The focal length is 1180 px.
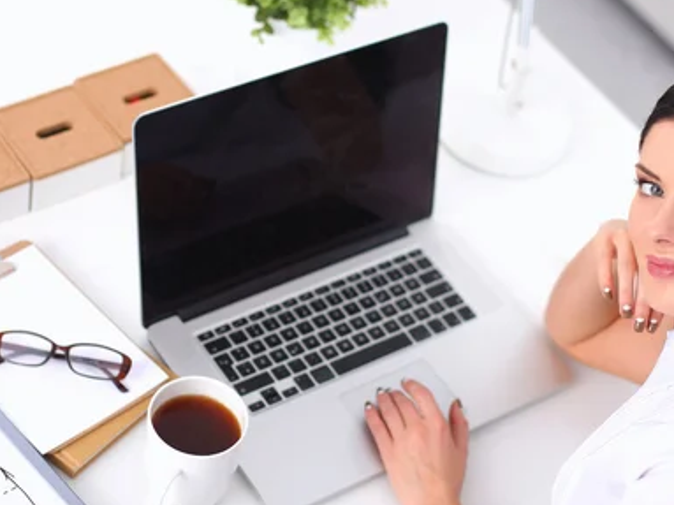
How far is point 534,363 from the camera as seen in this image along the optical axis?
131cm

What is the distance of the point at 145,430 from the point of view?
3.95 ft

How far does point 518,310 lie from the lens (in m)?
1.35

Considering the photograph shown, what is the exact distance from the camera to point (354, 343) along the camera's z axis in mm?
1284

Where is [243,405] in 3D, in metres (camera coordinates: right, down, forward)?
(-0.09, 0.14, 1.11)

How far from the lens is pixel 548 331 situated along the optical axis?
133 cm

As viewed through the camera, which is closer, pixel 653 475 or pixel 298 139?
pixel 653 475

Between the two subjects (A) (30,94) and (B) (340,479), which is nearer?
(B) (340,479)

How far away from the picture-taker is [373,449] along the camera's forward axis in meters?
1.21

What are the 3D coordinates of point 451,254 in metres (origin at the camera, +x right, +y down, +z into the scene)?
(0.14, 0.00, 1.39)

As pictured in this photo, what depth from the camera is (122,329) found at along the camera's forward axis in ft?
4.22

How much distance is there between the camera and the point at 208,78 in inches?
61.8

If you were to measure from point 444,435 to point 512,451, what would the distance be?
0.30 feet

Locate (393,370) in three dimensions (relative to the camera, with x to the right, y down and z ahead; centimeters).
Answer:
(6, 13, 127)

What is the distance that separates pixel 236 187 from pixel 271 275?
0.41ft

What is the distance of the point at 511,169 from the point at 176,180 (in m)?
0.50

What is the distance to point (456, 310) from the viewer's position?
1336 mm

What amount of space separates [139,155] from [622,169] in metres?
0.70

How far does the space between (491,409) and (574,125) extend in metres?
0.50

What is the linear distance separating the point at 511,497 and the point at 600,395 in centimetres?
18

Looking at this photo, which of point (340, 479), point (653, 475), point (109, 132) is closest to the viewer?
point (653, 475)

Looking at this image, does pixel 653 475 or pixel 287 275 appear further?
pixel 287 275

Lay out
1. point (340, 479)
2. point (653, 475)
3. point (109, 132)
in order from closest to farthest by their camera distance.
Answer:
point (653, 475)
point (340, 479)
point (109, 132)
